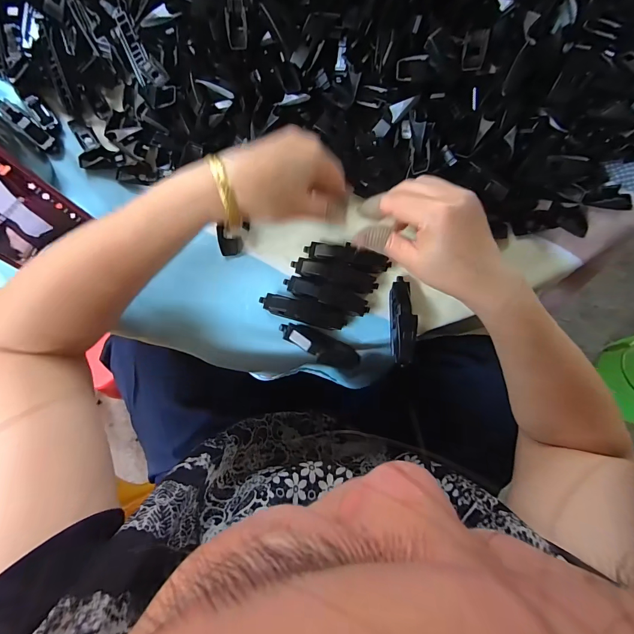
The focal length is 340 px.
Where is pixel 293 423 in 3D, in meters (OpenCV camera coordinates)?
(-0.031, 0.135, 0.437)

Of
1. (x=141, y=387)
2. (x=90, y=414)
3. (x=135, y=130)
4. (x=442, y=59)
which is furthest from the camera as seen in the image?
(x=141, y=387)

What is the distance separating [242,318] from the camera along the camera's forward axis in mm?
320

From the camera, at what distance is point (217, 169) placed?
0.723 feet

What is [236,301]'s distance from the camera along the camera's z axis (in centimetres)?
32.2

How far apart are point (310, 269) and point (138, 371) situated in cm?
22.9

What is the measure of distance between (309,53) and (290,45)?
0.73 inches

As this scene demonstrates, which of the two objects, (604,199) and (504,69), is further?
(604,199)

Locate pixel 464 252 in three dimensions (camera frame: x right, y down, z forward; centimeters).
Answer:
(10.6, -4.7, 25.5)

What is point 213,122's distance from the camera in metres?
0.319

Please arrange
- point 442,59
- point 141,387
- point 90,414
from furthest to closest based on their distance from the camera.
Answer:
point 141,387, point 442,59, point 90,414

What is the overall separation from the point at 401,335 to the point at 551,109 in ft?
0.858

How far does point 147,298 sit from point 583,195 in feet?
1.365

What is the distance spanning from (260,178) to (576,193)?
29.7 centimetres

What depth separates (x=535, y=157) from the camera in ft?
1.077

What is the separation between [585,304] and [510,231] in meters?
1.157

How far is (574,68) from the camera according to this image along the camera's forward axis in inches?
12.36

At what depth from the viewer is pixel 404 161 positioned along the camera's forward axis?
329mm

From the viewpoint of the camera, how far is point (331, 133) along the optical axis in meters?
0.329

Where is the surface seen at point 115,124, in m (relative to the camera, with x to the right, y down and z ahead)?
(-0.205, -0.195, 0.335)

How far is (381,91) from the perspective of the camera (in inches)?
12.36

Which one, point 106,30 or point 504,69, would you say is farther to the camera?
point 106,30
